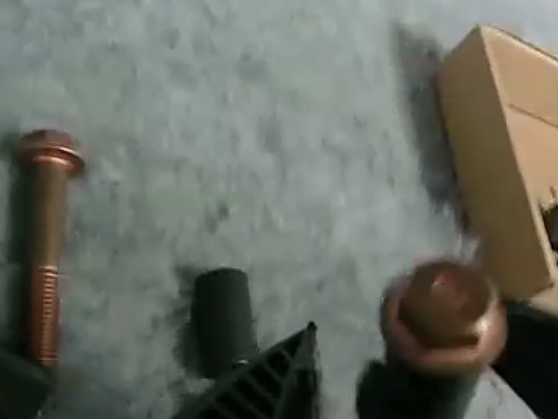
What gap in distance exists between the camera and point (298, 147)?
30.7cm

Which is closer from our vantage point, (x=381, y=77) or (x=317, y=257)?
(x=317, y=257)

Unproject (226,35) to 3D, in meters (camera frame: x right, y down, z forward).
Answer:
(-0.023, -0.077, 0.321)

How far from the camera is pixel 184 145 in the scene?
274 millimetres

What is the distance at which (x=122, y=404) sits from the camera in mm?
211

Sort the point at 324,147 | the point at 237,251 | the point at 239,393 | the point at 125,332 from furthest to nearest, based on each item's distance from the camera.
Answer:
1. the point at 324,147
2. the point at 237,251
3. the point at 125,332
4. the point at 239,393

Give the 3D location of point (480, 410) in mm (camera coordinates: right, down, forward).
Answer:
(85, 85, 287)

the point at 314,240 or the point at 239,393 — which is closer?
the point at 239,393

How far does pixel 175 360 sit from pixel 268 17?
0.184m

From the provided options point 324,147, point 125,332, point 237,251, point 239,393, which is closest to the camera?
point 239,393

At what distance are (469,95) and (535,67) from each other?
0.204ft

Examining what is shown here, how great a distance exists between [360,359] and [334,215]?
6.3 cm

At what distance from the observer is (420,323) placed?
10.9 centimetres

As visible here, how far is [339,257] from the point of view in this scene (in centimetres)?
28.5

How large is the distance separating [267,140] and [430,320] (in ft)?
0.647

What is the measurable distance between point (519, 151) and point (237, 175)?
137 millimetres

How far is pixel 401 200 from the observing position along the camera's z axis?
12.80 inches

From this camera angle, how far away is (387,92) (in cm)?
36.5

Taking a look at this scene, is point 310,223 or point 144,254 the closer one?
point 144,254

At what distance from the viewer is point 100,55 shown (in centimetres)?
27.7

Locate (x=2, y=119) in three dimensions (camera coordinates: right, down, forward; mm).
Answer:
(-88, -29, 241)

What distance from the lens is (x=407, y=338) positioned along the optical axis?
11.1cm

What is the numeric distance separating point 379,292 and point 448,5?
24.6 centimetres
